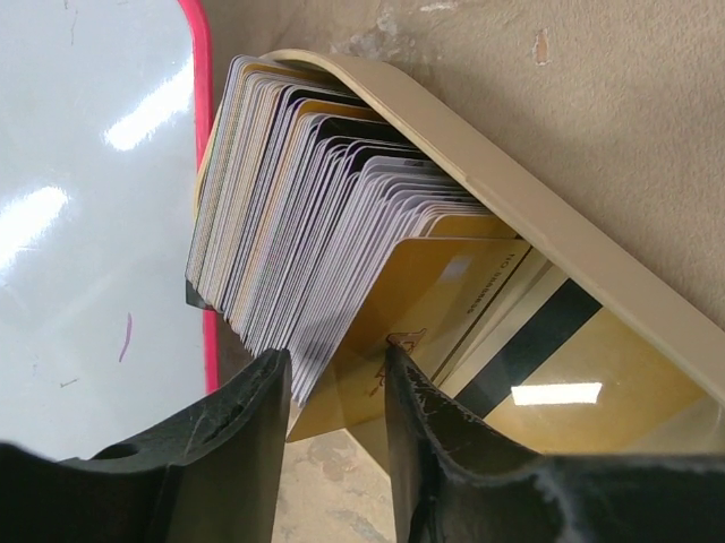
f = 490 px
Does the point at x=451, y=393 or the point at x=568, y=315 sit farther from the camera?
The point at x=451, y=393.
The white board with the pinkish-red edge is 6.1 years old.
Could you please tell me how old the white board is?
The white board is 6.1 years old.
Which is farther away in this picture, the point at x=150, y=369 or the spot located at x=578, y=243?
The point at x=150, y=369.
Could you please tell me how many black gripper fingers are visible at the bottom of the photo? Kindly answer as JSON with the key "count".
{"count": 2}
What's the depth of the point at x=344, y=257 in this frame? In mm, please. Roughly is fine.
~128 millimetres.
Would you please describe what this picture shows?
Two black gripper fingers are positioned by a stack of thin cards with rounded corners in a beige holder, next to a glossy white board with a pinkish-red edge.
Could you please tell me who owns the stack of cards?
Sorry, the photo can't tell me that.
